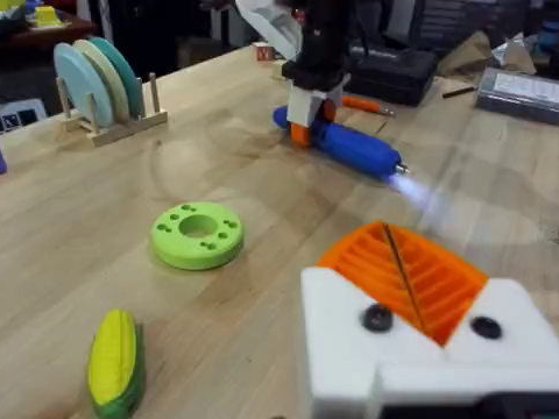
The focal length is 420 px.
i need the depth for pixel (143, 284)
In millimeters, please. Approximately 381 millimeters.
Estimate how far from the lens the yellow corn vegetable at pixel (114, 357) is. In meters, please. Maybe 0.286 meters.
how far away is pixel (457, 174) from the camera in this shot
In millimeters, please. It's 582 millimeters away.
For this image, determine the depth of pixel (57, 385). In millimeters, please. Its depth is about 299 millimeters.
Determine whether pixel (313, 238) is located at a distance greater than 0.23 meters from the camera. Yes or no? Yes
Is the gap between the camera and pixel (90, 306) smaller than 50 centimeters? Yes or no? Yes
